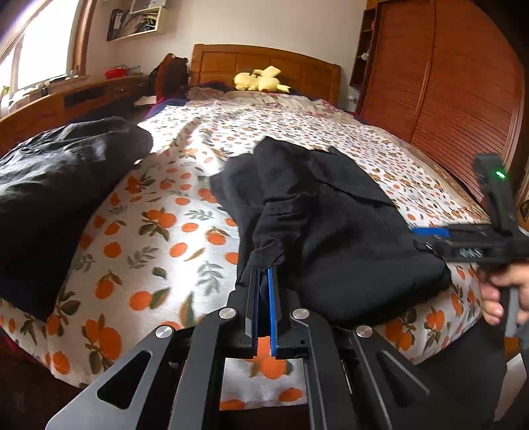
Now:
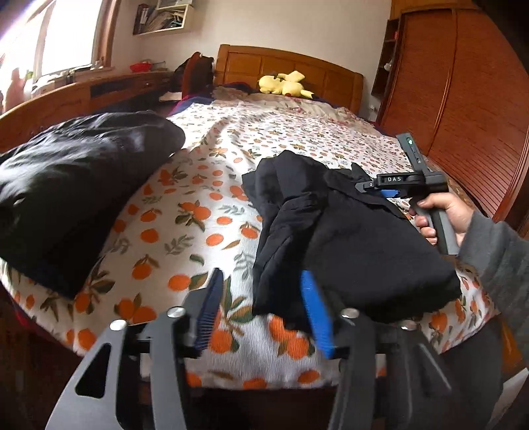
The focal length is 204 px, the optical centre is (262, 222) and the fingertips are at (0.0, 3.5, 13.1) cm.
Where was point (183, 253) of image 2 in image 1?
[145, 266]
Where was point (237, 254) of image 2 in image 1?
[201, 264]
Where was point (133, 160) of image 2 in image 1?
[95, 171]
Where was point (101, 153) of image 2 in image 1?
[61, 167]
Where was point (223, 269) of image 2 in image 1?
[186, 283]
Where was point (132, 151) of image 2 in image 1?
[93, 161]
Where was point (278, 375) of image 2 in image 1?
[256, 395]
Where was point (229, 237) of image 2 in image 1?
[194, 246]
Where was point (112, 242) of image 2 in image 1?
[78, 259]
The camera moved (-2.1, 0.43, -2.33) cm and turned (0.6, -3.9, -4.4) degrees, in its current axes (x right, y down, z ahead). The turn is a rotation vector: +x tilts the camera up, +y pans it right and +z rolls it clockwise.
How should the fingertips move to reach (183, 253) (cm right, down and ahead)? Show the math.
Same point in image 1: (145, 266)
Lens distortion: too large to triangulate
Depth: about 20.1 cm
Right of the camera: about -8.4 cm
Down from the camera: about 3.2 cm
From the fingertips = (right, down, depth) - fingertips = (-8.4, 3.2, 20.1) - (0.0, 3.5, 13.1) = (-8.4, -0.3, 7.0) cm
Between the fingers? no
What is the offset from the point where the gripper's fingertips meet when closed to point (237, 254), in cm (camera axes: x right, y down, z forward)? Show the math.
Same point in image 1: (201, 264)
Lens distortion: too large to triangulate
Depth: about 20.3 cm
Right of the camera = (x - centre x) * depth / focal length = (237 - 262) * 20.3 / 204 = -2.5 cm
Down from the camera = (y - centre y) * depth / focal length = (254 - 222) * 20.3 / 204 = 3.2 cm
From the fingertips = (right, down, depth) - fingertips = (-2.5, 3.2, 20.3) - (0.0, 3.5, 13.1) = (-2.5, -0.3, 7.2) cm
Between the fingers? no
